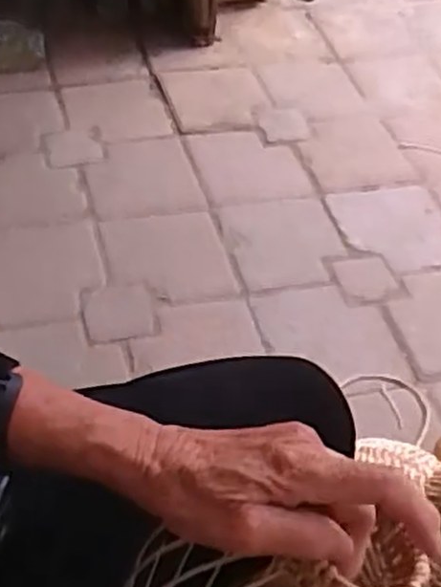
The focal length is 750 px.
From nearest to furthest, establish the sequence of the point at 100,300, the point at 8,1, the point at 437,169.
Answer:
the point at 100,300
the point at 437,169
the point at 8,1

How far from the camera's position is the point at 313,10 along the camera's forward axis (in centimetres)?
180.9

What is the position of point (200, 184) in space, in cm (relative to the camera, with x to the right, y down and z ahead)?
(-3.8, -19.3, 134.3)

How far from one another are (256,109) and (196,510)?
4.177 ft

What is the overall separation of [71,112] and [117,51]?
11.74 inches

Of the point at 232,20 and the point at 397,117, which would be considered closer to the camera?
the point at 397,117

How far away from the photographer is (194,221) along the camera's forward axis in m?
1.288

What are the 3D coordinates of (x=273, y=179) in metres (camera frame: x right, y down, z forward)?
(0.092, -0.203, 1.370)

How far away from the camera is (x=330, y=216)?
131.5 cm

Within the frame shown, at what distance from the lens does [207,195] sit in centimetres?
131.9

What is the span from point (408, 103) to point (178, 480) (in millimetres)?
1371

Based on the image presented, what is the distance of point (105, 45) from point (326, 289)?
0.845m

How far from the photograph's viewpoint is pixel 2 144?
1398mm

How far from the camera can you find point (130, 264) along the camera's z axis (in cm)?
119.7

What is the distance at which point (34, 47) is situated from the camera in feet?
5.045

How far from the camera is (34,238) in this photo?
3.989 ft

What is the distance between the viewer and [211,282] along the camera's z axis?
1.197 m

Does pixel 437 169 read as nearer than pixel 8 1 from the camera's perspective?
Yes

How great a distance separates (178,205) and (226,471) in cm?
99.2

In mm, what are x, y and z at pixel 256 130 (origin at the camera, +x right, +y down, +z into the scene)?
(67, -312, 1471)

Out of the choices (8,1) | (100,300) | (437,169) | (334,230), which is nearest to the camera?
(100,300)

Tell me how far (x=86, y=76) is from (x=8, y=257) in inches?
22.81

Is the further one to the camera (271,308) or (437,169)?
(437,169)
